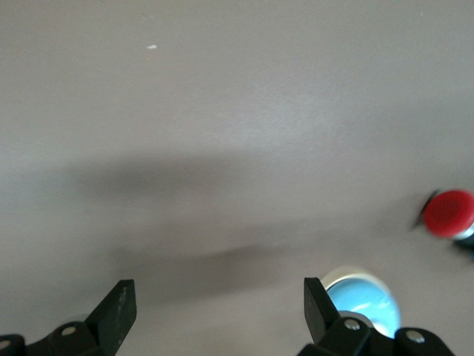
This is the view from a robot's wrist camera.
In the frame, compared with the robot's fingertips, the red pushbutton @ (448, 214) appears higher.
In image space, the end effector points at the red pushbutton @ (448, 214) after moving up.
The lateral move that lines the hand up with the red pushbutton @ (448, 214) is 16.3cm right.
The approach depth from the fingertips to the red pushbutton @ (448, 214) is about 4.4cm.
